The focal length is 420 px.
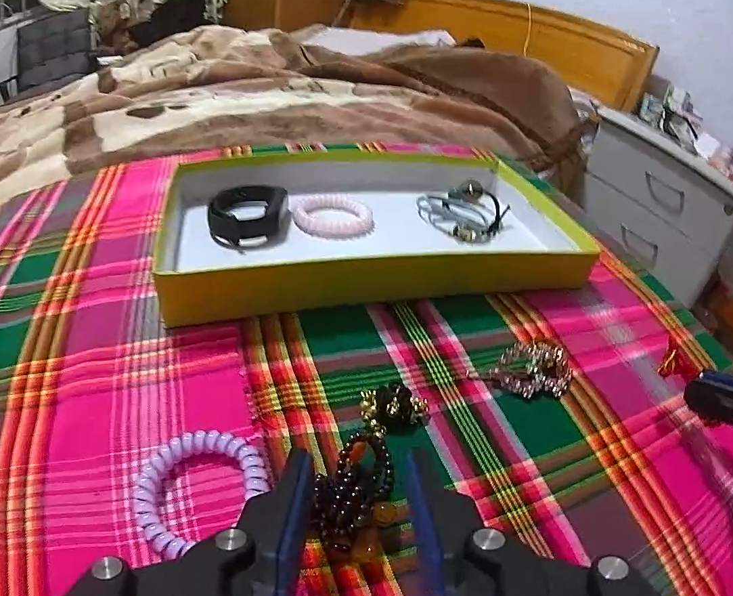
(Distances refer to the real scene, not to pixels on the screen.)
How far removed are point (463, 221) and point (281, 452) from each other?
21.6cm

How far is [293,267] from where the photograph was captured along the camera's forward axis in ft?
0.646

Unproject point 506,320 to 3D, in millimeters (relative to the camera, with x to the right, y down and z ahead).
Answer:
(82, 12, 235)

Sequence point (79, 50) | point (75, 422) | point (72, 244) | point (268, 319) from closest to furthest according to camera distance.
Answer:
point (75, 422), point (268, 319), point (72, 244), point (79, 50)

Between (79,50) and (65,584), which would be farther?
(79,50)

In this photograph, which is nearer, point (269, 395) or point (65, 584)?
point (65, 584)

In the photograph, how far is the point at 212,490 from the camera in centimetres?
13.5

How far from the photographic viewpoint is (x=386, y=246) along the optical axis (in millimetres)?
275

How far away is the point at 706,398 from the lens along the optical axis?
156mm

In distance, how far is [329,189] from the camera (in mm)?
332

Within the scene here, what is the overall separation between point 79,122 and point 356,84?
2.294 ft

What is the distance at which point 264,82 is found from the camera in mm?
917

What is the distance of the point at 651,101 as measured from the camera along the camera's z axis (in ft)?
3.037

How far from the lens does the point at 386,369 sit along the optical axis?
0.195 metres

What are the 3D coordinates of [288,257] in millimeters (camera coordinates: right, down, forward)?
(-48, -26, 254)

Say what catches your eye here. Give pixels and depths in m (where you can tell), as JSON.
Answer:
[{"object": "plaid cloth", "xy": [63, 393], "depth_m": 0.155}, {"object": "black band", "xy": [247, 214]}, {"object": "dark bead bracelet", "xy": [351, 491]}, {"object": "pink coil tie", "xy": [334, 216]}, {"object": "yellow tray", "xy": [369, 287], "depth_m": 0.220}, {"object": "purple coil tie", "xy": [195, 482]}]

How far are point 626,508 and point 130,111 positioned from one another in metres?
0.910

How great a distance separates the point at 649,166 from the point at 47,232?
1032mm
